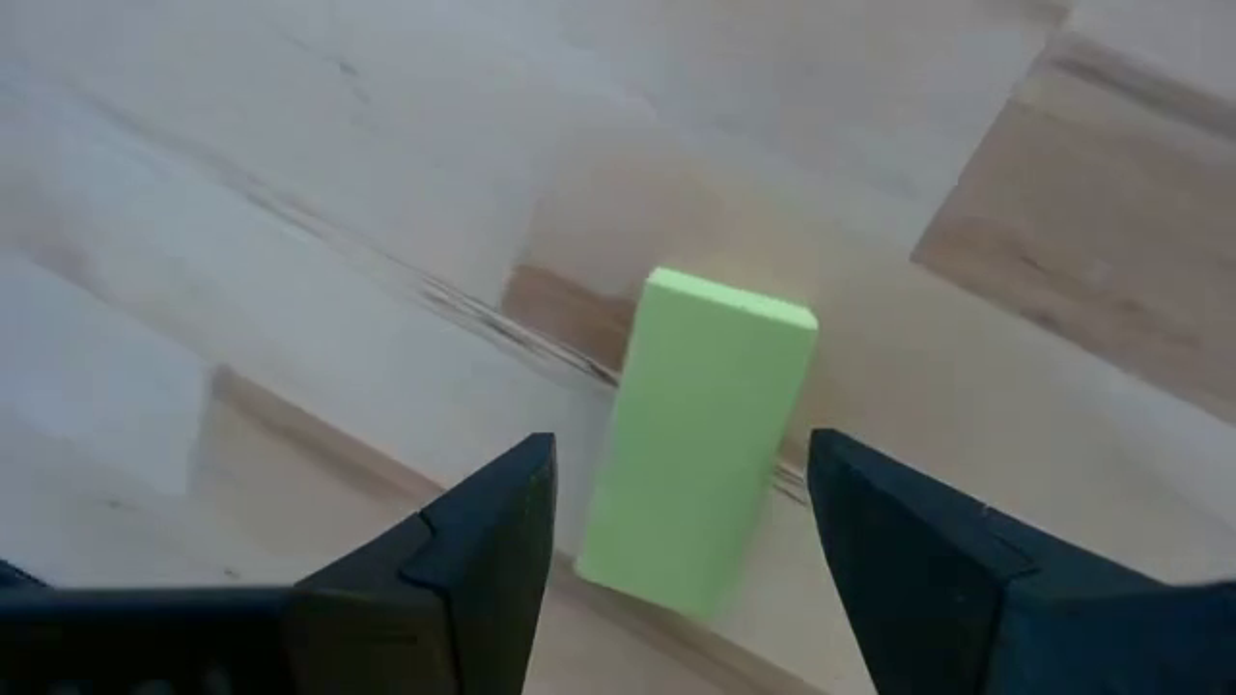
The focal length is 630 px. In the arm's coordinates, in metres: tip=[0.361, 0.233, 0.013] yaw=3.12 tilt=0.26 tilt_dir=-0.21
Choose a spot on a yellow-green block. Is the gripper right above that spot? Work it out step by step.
Yellow-green block: pixel (723, 338)
Where the gripper would land: (692, 451)
Error right in the picture ~ 0.004 m
Error up in the picture ~ 0.021 m
Picture right, in the arm's axes = (cos(yaw), sin(yaw)) = (cos(3.12), sin(3.12)) = (-1.000, 0.022)
Picture up, in the arm's axes = (-sin(yaw), cos(yaw)) = (-0.022, -1.000)
Move = error right * picture right + error up * picture up = 0.004 * (-1.000, 0.022) + 0.021 * (-0.022, -1.000) = (-0.004, -0.021) m
New position = tip + move = (0.361, 0.233) + (-0.004, -0.021) = (0.357, 0.212) m
Length of the move = sqrt((-0.004)**2 + (-0.021)**2) = 0.021 m
Lined up (within 0.02 m)? 0.021 >= 0.02, so no
